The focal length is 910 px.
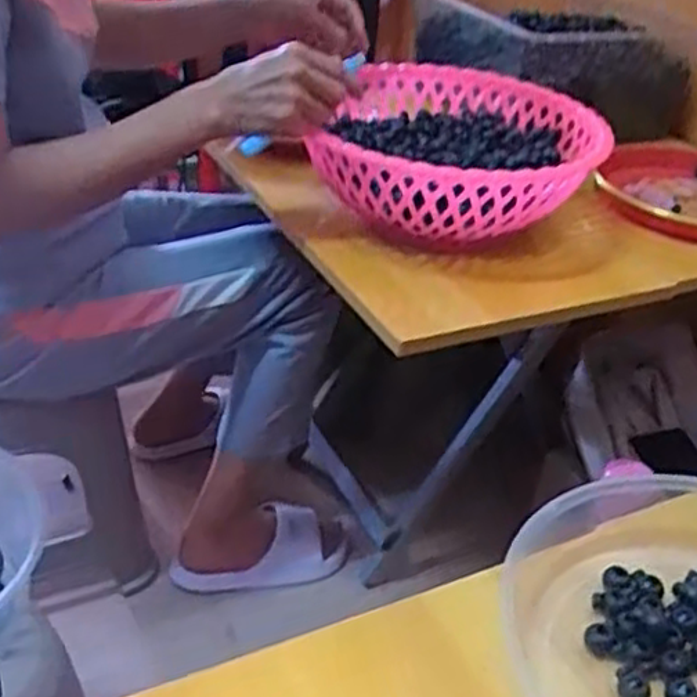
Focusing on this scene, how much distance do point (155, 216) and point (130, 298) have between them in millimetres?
149

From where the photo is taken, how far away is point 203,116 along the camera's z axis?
0.76 metres

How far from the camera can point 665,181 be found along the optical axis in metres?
1.06

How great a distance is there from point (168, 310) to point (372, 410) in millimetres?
456

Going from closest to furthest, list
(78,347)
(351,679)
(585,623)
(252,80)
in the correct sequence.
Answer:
(351,679)
(585,623)
(252,80)
(78,347)

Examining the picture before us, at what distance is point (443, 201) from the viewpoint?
30.56 inches

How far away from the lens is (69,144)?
766 mm

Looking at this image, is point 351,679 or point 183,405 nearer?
point 351,679

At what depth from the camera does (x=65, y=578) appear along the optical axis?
109.0cm

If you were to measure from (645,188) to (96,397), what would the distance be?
25.98 inches

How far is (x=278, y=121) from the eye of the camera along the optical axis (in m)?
0.78

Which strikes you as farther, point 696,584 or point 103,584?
point 103,584

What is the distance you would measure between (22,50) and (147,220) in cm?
33.8

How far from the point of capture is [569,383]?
3.703ft

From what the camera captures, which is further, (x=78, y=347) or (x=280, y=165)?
(x=280, y=165)

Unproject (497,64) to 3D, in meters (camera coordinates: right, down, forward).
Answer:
(0.177, -0.339, 1.077)

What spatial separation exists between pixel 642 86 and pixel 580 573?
0.83 metres

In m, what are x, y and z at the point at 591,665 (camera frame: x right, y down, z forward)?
(0.123, 0.161, 0.458)

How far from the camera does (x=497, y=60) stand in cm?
107.0

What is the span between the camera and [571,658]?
460 mm

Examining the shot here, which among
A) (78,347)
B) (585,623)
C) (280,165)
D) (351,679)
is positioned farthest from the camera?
(280,165)

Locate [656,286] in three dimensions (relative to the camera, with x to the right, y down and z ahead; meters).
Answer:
(0.294, -0.059, 0.859)

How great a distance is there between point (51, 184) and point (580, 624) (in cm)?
57.0
